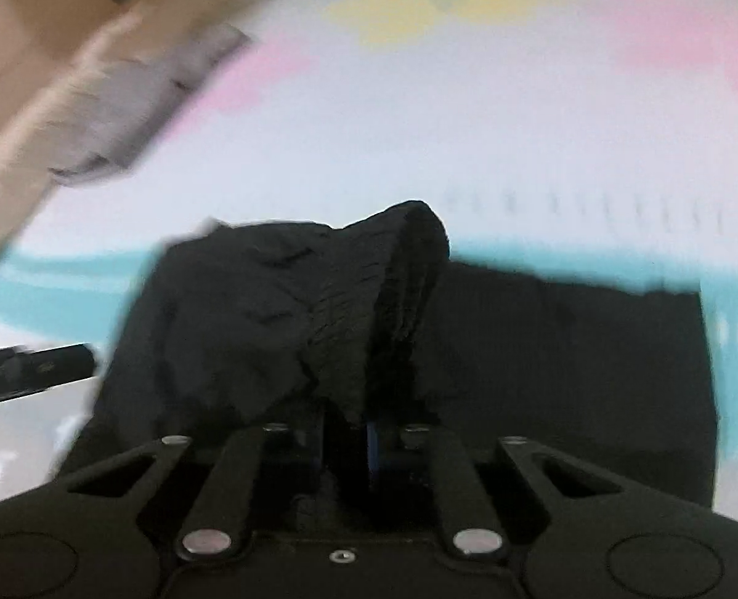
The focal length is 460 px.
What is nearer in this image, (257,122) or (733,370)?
(733,370)

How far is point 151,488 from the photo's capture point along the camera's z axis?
6.7 cm

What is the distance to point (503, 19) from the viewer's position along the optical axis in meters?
0.42

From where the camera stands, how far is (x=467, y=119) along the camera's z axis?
0.33 meters

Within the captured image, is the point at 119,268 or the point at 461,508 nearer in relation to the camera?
the point at 461,508

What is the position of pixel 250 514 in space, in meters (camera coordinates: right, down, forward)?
(-0.018, 0.033, 0.063)

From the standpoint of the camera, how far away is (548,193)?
26.6 centimetres

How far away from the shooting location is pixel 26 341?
36.3cm

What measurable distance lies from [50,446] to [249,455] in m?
0.30

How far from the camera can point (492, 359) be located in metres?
0.20

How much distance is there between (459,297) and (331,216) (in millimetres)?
122

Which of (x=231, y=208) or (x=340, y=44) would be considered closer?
(x=231, y=208)

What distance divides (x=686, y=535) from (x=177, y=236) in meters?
0.39

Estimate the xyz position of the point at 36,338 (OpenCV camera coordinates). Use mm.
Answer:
(-323, 36, 359)

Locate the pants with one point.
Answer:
[339, 317]

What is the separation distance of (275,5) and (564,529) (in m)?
0.85

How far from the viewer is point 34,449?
0.913 feet

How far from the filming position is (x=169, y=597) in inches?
1.72
